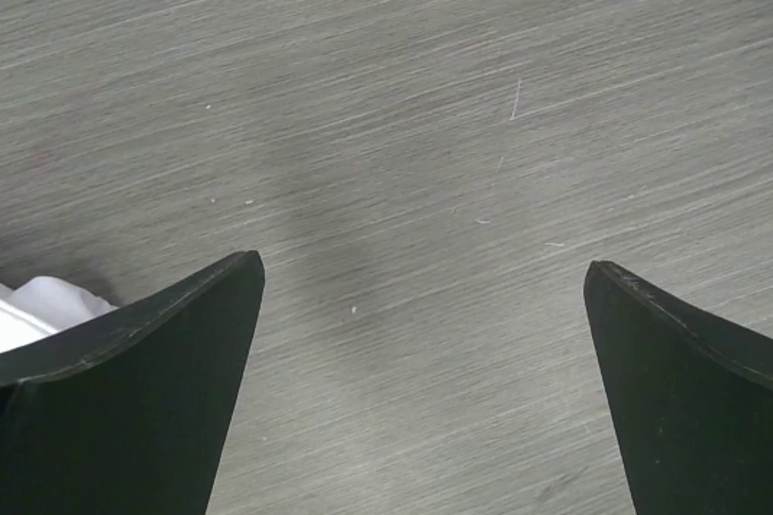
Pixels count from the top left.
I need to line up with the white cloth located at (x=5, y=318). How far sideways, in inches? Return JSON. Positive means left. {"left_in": 8.2}
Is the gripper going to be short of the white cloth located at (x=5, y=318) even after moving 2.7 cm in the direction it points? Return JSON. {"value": true}
